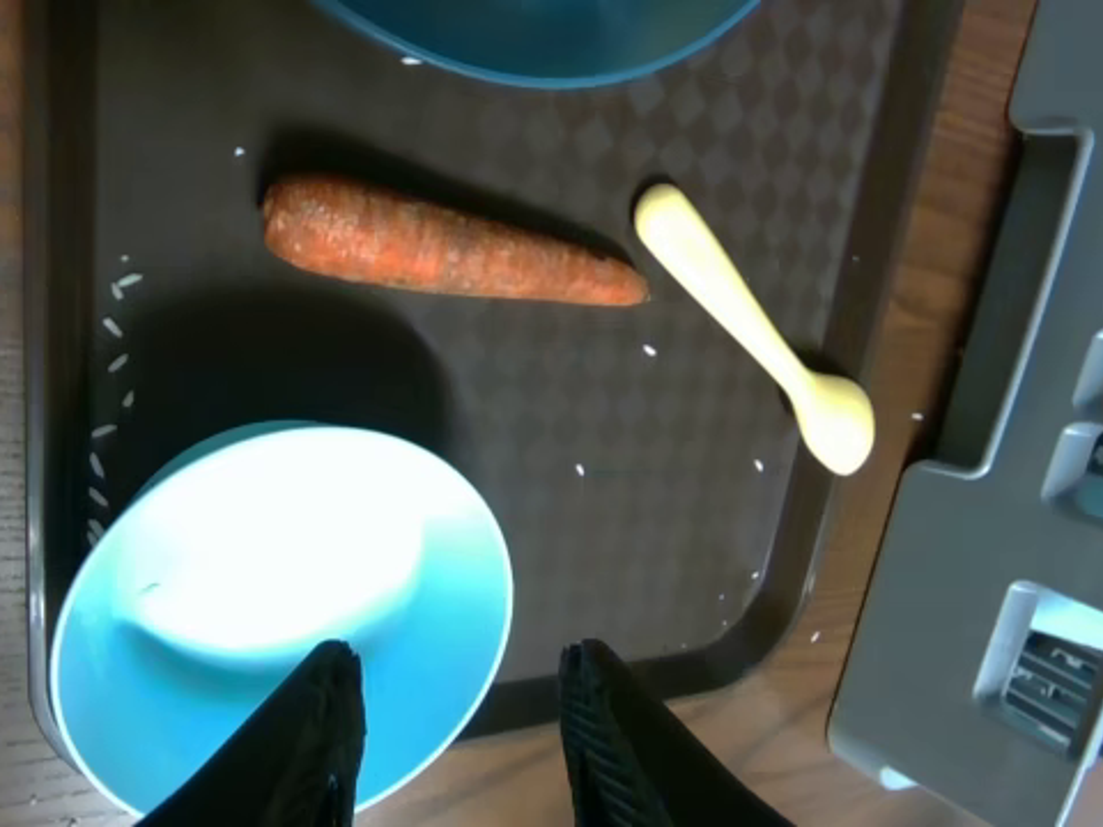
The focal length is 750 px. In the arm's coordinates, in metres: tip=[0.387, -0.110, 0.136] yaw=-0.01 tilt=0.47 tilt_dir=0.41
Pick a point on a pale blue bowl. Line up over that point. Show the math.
Pale blue bowl: pixel (155, 697)
Where the gripper would land: (259, 428)
Offset right in the image ≈ -0.033 m
Offset up in the image ≈ -0.079 m
Image right, in the arm's axes = (cos(yaw), sin(yaw)) = (cos(-0.01), sin(-0.01)) = (1.000, -0.010)
Image up, in the arm's axes = (-sin(yaw), cos(yaw)) = (0.010, 1.000)
Move = offset right × image right + offset up × image up = -0.033 × (1.000, -0.010) + (-0.079) × (0.010, 1.000) = (-0.034, -0.079) m
New position = tip + move = (0.387, -0.110) + (-0.034, -0.079) = (0.353, -0.189) m
Distance to move = √((-0.034)² + (-0.079)²) = 0.086 m
Lined up before moving (within 0.02 m)? 0.086 ≥ 0.02, so no
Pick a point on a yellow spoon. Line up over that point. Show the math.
Yellow spoon: pixel (828, 398)
Where the gripper would land: (259, 428)
Offset right in the image ≈ 0.219 m
Offset up in the image ≈ -0.013 m, after correcting for the viewing angle (in raw pixels, the point is above the landing spot)
Image right, in the arm's axes = (cos(yaw), sin(yaw)) = (cos(-0.01), sin(-0.01)) = (1.000, -0.010)
Image up, in the arm's axes = (-sin(yaw), cos(yaw)) = (0.010, 1.000)
Move = offset right × image right + offset up × image up = 0.219 × (1.000, -0.010) + (-0.013) × (0.010, 1.000) = (0.219, -0.015) m
New position = tip + move = (0.387, -0.110) + (0.219, -0.015) = (0.606, -0.125) m
Distance to move = √(0.219² + (-0.015)²) = 0.220 m
Lined up before moving (within 0.02 m)? 0.220 ≥ 0.02, so no
